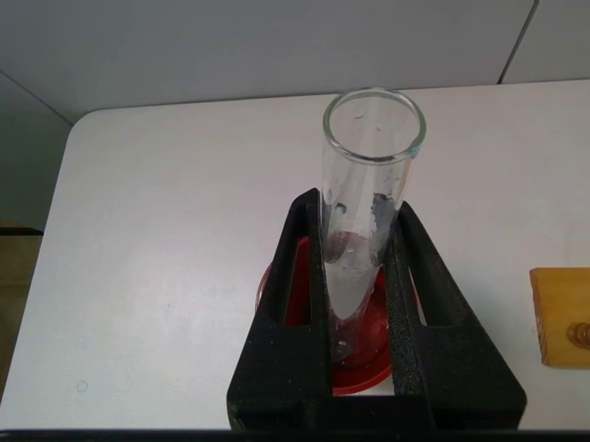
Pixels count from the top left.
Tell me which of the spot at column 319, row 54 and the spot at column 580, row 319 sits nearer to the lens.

the spot at column 580, row 319

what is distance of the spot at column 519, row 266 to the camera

around 27.5 centimetres

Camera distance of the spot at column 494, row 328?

around 26.6 centimetres

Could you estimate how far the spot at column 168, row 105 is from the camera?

around 37.9 centimetres

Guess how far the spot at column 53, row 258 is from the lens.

around 34.8 centimetres

